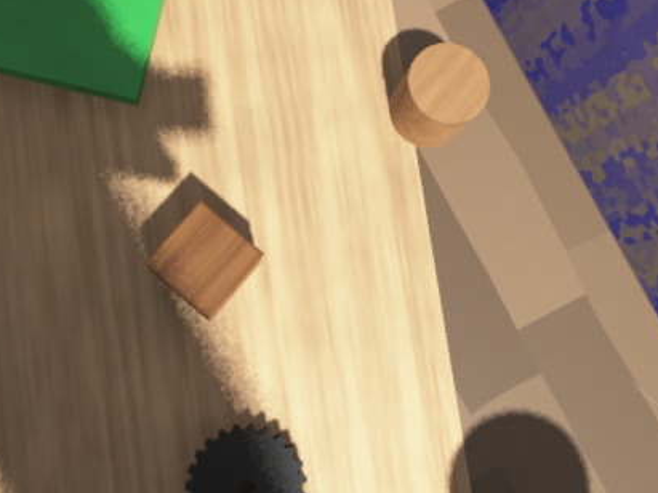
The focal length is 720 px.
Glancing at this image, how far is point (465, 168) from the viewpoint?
0.303m

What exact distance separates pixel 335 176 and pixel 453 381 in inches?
3.76

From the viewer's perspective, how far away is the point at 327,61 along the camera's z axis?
11.86 inches

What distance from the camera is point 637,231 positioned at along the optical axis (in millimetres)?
845

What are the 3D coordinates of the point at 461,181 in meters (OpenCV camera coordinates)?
(0.055, -0.027, 0.302)

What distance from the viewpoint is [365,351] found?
28.3 cm

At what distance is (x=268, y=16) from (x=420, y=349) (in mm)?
151

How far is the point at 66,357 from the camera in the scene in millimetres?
265

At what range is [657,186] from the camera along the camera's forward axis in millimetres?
782

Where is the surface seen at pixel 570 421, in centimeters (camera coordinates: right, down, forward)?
(9.8, 7.1, 29.2)

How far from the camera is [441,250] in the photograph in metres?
0.296

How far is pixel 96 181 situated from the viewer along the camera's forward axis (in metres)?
0.278
